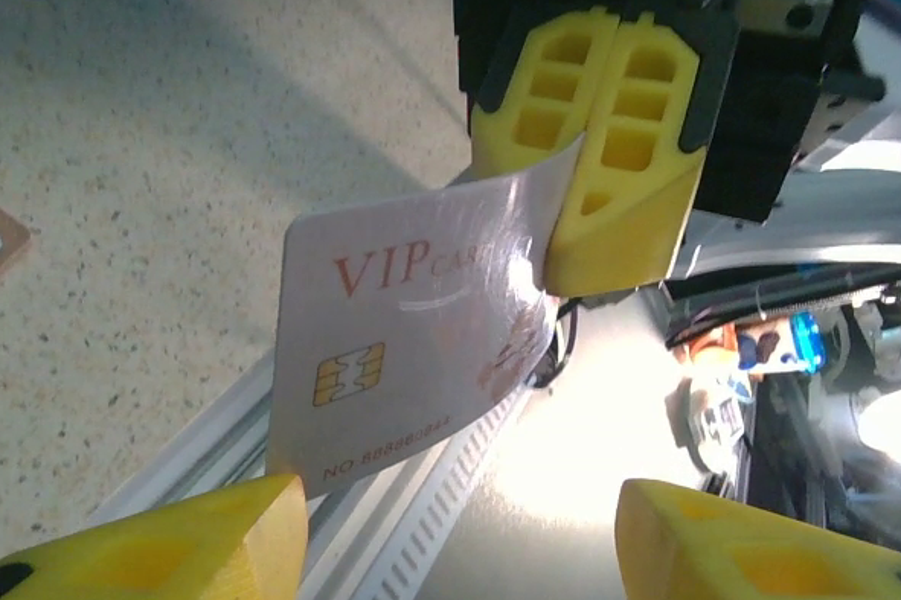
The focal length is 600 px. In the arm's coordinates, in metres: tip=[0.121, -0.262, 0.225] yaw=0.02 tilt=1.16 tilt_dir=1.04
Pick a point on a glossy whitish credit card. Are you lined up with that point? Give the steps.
Glossy whitish credit card: pixel (404, 338)
Spot straight below the gripper: (25, 529)
Gap right in the picture ~ -0.016 m, after correcting for the viewing angle (in raw pixels, the point is right of the landing spot)
Gap up in the picture ~ 0.023 m
Picture right, in the arm's axes = (cos(yaw), sin(yaw)) = (cos(0.02), sin(0.02)) = (1.000, 0.020)
Picture up, in the arm's axes = (-sin(yaw), cos(yaw)) = (-0.020, 1.000)
Move = gap right * picture right + gap up * picture up = -0.016 * (1.000, 0.020) + 0.023 * (-0.020, 1.000) = (-0.016, 0.023) m
New position = tip + move = (0.121, -0.262) + (-0.016, 0.023) = (0.105, -0.239) m
Distance to move = sqrt((-0.016)**2 + 0.023**2) = 0.028 m
Lined up (within 0.02 m)? 0.028 >= 0.02, so no
